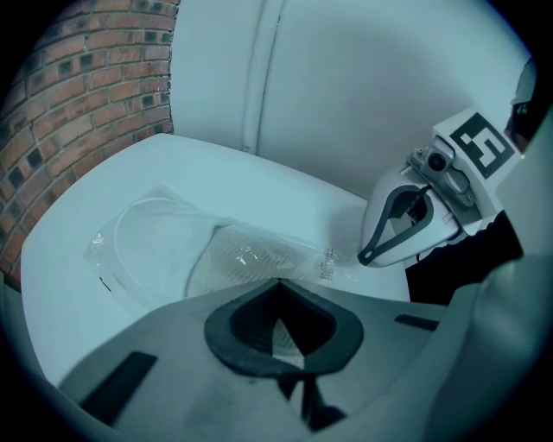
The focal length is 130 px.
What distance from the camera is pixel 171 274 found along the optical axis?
11.1 centimetres

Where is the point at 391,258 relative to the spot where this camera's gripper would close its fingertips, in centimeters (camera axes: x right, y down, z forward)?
(9.3, -1.7, -1.9)

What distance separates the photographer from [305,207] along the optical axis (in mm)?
211

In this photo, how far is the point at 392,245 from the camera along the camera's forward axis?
0.09m

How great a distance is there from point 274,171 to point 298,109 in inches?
7.17

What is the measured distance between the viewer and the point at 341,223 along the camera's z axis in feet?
0.66

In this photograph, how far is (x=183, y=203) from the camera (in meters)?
0.17

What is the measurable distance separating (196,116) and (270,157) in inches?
12.49

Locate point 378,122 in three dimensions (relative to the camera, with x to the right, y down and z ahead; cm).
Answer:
(24.1, -22.7, 22.2)

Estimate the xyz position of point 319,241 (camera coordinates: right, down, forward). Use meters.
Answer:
(0.057, 0.033, 0.171)

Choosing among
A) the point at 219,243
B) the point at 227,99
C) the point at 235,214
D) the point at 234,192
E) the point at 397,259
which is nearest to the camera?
the point at 397,259

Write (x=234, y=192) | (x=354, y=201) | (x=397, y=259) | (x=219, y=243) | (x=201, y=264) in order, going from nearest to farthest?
(x=397, y=259) < (x=201, y=264) < (x=219, y=243) < (x=234, y=192) < (x=354, y=201)

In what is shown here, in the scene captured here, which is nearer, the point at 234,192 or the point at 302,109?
the point at 234,192

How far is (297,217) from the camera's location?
0.19 m

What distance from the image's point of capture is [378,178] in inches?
12.08

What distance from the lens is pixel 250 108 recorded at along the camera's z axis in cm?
28.6

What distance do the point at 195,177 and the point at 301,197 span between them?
0.20 metres

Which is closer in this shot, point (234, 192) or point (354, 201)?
point (234, 192)

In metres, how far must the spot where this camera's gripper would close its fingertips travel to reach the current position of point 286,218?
0.09

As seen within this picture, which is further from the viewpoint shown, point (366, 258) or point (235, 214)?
point (235, 214)

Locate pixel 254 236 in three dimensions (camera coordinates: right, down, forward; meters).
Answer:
(-0.029, 0.025, 0.161)

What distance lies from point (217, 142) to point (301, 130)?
0.29m

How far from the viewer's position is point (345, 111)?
9.43 inches

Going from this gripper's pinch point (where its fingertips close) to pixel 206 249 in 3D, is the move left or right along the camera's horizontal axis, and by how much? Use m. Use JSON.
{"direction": "left", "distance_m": 0.091}

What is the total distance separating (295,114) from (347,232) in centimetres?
31.0

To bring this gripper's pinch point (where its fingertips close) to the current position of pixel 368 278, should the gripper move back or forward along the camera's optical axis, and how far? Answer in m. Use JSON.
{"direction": "forward", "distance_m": 0.032}

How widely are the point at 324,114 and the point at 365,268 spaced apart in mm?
339
